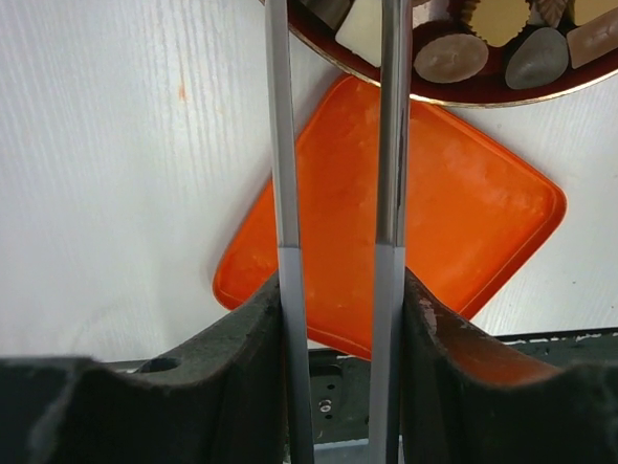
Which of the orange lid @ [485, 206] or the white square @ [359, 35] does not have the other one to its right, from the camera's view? the orange lid
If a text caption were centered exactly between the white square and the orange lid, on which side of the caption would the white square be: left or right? left
